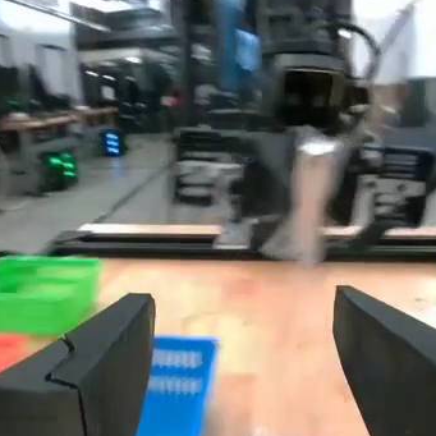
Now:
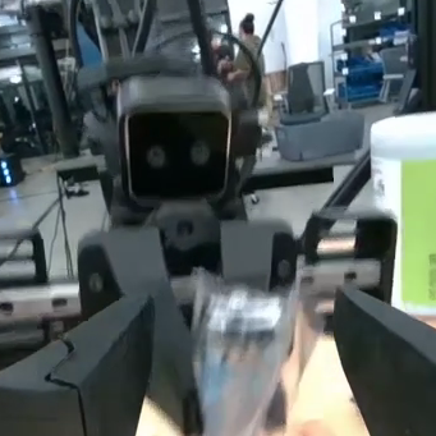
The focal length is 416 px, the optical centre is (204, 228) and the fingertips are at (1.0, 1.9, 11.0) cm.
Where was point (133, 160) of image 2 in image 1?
[282, 99]
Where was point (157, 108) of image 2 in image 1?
[301, 68]
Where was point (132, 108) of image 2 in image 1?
[287, 67]
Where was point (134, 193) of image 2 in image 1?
[277, 119]
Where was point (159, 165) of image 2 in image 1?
[294, 104]
